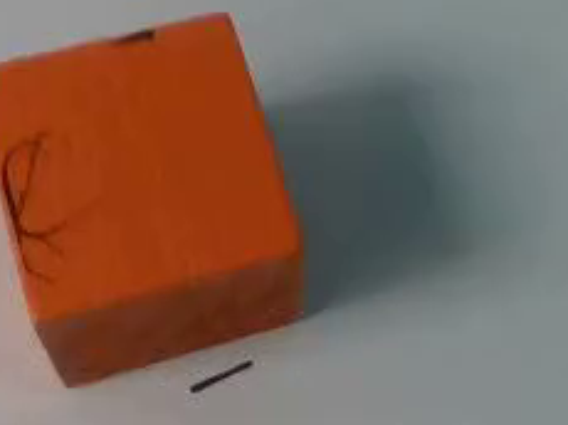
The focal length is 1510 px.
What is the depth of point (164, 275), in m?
0.270
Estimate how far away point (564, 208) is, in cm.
34.7
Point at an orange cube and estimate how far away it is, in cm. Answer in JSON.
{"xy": [142, 193], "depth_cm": 27.6}
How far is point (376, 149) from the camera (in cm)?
34.5
